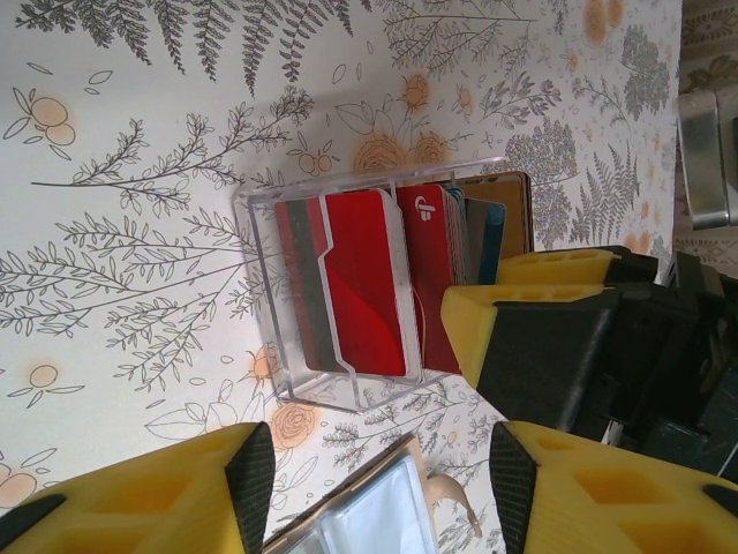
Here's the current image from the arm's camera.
What distance separates the point at (354, 185) from the camera, in millimetres? ~206 millimeters
How far from the point at (546, 518) is the point at (221, 32), in millimetres? ~207 millimeters
Who's closer to the camera, the point at (546, 518) or the point at (589, 189)? The point at (546, 518)
Compute the norm of the vector from the point at (1, 217) to the point at (354, 185). [millimetres] ~132 millimeters
